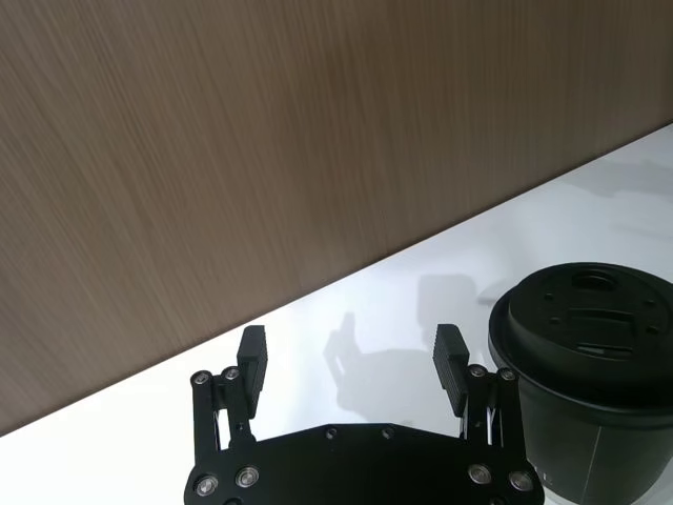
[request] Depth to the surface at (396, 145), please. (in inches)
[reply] Around 15.9 in.
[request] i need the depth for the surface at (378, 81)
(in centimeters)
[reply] The depth is 36.9 cm.
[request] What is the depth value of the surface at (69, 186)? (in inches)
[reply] 11.6 in, roughly.
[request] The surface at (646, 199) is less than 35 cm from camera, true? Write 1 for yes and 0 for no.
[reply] 0
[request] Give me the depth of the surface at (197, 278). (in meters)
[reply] It's roughly 0.364 m from the lens.
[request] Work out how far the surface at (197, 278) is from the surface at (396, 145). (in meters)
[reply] Best guess: 0.225 m.
